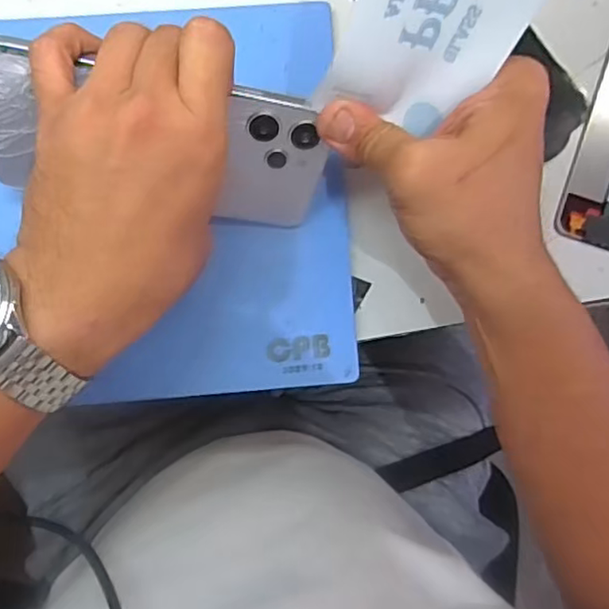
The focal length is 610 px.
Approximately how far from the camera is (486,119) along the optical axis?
265 millimetres

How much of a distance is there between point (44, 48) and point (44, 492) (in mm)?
377

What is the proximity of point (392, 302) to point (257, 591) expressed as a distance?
0.178m

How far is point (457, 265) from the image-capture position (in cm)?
28.4

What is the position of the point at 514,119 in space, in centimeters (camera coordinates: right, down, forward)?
(8.3, -7.4, 26.5)

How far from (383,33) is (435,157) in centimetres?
5.8

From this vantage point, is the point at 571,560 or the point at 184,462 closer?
the point at 571,560

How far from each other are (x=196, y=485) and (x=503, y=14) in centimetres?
30.7

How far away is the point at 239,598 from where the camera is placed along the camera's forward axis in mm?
292

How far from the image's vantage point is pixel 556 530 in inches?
13.10

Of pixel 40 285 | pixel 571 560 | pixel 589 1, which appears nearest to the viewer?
pixel 40 285

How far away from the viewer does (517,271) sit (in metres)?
0.281

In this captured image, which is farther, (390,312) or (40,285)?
(390,312)

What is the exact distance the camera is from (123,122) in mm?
237

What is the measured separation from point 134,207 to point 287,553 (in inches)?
7.96

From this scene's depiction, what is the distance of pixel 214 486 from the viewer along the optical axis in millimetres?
384

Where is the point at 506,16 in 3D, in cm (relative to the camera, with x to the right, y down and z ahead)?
(7.9, -11.5, 26.3)

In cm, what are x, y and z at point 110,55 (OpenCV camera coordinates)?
(-8.5, -10.5, 25.7)

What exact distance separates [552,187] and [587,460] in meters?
0.165

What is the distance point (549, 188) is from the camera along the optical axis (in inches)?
15.28

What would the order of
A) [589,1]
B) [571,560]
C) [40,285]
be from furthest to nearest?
[589,1]
[571,560]
[40,285]

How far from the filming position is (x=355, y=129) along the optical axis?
0.292 meters
